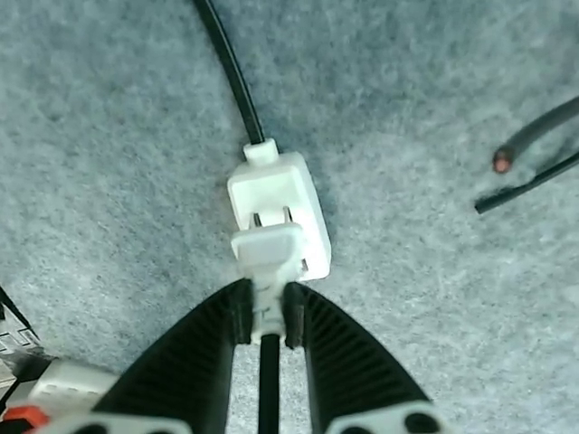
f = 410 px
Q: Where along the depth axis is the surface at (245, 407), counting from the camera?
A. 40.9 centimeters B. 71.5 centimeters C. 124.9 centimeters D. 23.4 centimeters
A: D
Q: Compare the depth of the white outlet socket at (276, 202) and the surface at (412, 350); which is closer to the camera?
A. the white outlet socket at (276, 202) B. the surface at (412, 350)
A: A
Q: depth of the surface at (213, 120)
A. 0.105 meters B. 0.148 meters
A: B
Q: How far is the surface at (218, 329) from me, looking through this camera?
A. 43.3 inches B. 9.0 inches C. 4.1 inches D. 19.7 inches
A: C
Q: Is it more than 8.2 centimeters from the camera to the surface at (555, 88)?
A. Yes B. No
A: A
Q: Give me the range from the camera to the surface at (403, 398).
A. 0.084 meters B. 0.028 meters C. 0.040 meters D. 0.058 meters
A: A
